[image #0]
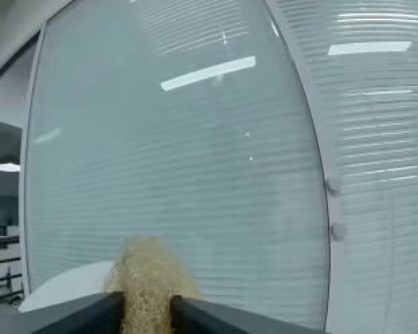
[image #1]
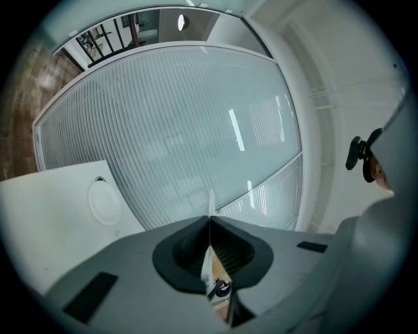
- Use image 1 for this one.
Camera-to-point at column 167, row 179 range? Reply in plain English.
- Looking through the camera, the point at column 167, row 179 is about 45.8 cm away.
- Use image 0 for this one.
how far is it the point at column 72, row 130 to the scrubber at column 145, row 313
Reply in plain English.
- Taking depth into account, the point at column 72, row 130 and the scrubber at column 145, row 313 are 74.4 cm apart.
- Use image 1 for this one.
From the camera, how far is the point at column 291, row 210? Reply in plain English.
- Seen from the camera, the point at column 291, row 210 lies at a depth of 101.9 cm.
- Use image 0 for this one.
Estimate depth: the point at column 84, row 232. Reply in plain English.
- The point at column 84, row 232 appears at a camera distance of 54.2 cm.
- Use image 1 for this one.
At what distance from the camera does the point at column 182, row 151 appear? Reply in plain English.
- The image puts the point at column 182, row 151 at a depth of 47.1 cm.
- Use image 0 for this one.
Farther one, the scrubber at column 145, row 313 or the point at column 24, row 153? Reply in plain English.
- Between the scrubber at column 145, row 313 and the point at column 24, row 153, the object deeper in the scene is the point at column 24, row 153.
